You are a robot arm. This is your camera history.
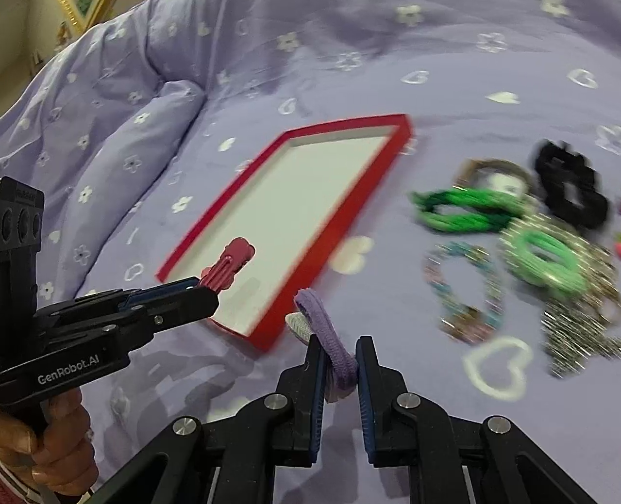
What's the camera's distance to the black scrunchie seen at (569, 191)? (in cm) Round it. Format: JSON {"result_cm": 15}
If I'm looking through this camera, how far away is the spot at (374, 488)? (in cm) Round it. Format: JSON {"result_cm": 11}
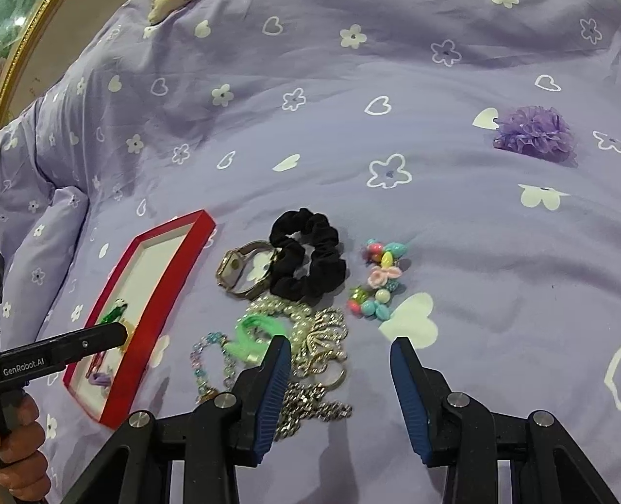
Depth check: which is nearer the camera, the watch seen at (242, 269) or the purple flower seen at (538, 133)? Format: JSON {"result": "purple flower"}
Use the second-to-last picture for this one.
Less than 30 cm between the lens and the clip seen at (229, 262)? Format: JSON {"result": true}
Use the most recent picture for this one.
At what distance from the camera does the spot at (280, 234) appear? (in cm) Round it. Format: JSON {"result_cm": 25}
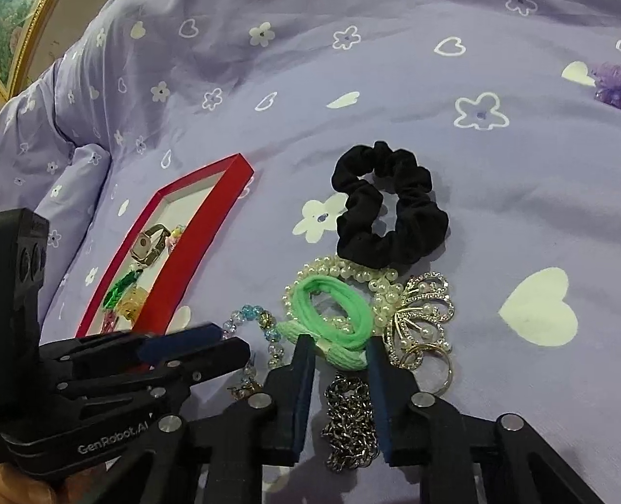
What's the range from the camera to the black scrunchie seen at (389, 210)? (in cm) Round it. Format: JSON {"result_cm": 17}
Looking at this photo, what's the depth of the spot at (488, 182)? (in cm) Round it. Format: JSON {"result_cm": 15}
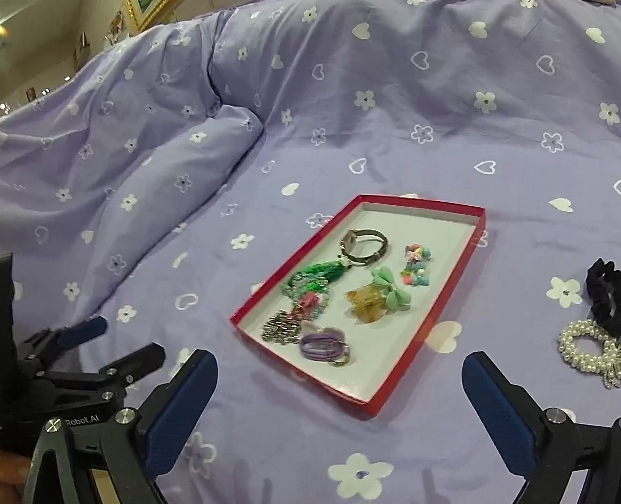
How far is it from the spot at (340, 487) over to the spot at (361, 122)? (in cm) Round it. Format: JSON {"result_cm": 60}
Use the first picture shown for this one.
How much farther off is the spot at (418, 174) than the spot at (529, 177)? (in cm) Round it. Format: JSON {"result_cm": 8}
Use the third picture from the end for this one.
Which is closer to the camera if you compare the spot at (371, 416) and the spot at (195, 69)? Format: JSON {"result": "spot at (371, 416)"}
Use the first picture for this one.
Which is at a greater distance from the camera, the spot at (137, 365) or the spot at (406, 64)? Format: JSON {"result": "spot at (406, 64)"}
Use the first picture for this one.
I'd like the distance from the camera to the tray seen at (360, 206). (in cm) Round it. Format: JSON {"result_cm": 26}
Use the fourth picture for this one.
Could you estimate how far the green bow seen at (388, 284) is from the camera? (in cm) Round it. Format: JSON {"result_cm": 29}
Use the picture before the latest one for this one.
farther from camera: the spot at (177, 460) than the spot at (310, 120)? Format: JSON {"result": false}
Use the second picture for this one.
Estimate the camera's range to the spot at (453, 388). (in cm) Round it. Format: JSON {"result_cm": 13}
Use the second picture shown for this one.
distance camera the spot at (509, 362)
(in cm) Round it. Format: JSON {"result_cm": 13}
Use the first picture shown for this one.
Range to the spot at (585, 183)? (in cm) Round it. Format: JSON {"result_cm": 14}
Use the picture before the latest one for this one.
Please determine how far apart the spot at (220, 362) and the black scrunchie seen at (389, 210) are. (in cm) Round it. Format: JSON {"result_cm": 13}
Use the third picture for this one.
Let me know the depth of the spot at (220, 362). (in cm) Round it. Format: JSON {"result_cm": 15}
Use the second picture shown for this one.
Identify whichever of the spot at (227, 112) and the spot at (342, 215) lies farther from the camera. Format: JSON {"result": "spot at (227, 112)"}
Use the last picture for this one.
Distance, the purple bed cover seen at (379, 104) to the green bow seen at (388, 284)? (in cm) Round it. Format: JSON {"result_cm": 41}
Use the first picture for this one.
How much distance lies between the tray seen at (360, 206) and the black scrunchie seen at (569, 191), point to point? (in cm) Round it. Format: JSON {"result_cm": 18}
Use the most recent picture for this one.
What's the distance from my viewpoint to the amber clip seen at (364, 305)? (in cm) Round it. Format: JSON {"result_cm": 30}
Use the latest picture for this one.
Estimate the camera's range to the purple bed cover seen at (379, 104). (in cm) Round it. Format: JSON {"result_cm": 54}
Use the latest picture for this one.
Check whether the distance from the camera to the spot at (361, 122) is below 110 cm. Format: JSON {"result": true}
